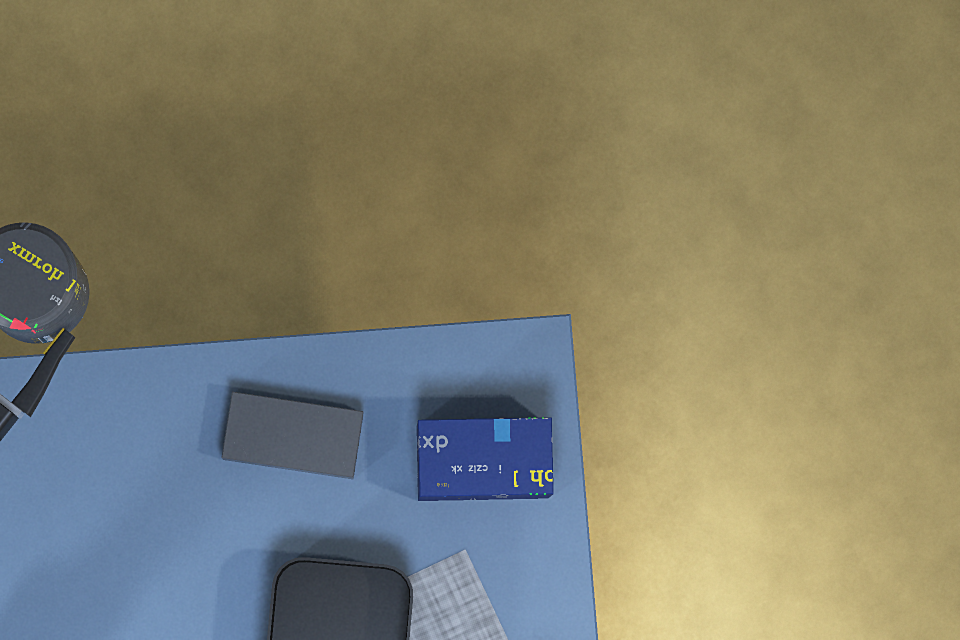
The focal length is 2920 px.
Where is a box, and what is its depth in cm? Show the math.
Pixel: (484, 459)
Edges: (417, 460), (552, 457)
Span in pixels = √((552 − 417)² + (460 − 457)²) = 135 px
Actual span ≈ 11.6 cm
Depth = focal length × actual span ÷ span in pixels = 2920 × 11.6 ÷ 135 = 250.9 cm
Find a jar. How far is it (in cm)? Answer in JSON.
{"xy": [39, 284], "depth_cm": 221.7}
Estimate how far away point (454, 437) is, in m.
2.50
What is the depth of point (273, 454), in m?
2.54
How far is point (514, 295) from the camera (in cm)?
338.4
